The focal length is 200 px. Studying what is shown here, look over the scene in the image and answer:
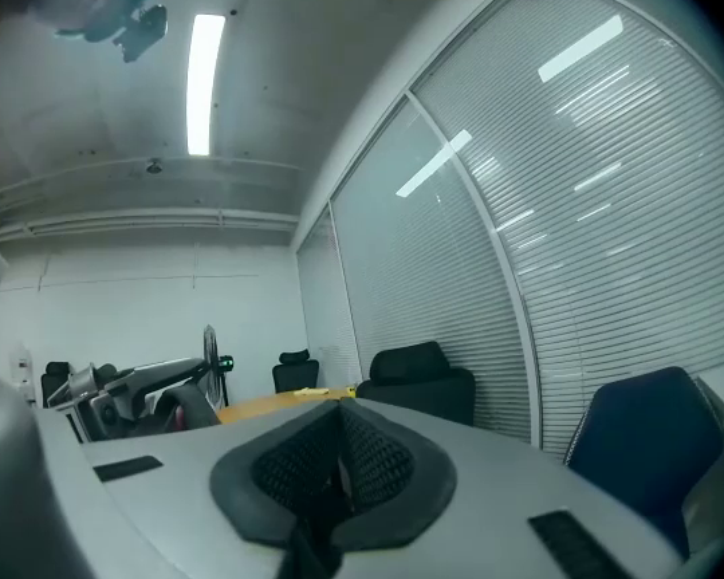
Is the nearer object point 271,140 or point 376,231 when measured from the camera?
point 376,231

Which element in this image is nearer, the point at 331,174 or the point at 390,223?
the point at 390,223

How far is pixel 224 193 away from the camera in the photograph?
2.221m

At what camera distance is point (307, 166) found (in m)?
2.263

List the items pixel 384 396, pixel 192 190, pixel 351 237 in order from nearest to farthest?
pixel 384 396 → pixel 351 237 → pixel 192 190

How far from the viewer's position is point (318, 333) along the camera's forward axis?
83.81 inches

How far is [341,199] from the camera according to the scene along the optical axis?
1.674m

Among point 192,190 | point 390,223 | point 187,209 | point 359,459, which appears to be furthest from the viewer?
point 192,190

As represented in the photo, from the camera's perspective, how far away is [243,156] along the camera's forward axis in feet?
6.691

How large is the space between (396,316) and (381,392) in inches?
17.76

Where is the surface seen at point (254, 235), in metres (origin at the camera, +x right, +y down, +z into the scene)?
(-1.552, -0.802, 2.648)

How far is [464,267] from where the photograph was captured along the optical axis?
2.768 ft

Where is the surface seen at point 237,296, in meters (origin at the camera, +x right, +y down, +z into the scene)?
(-1.566, 0.087, 2.288)

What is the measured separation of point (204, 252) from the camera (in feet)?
7.307

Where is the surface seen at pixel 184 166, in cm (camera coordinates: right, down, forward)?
(-214.9, -155.5, 173.9)

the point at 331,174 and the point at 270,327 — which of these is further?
the point at 270,327

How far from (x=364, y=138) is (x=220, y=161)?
194.3cm

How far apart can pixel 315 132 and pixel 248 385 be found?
313.4 cm

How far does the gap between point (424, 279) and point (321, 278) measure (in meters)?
1.279

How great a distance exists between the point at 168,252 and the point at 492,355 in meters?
3.402

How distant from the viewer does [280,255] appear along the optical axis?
8.976ft

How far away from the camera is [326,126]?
1834mm

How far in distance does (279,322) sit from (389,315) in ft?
5.644
